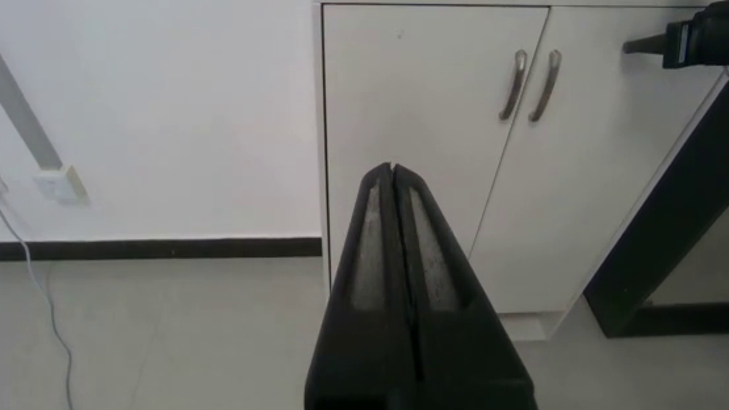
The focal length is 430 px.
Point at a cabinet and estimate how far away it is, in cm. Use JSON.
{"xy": [438, 112], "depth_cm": 60.3}
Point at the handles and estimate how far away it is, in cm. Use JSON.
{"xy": [548, 88], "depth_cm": 58.6}
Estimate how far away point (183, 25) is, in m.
0.817
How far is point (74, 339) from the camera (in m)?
1.105
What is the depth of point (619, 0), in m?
0.514
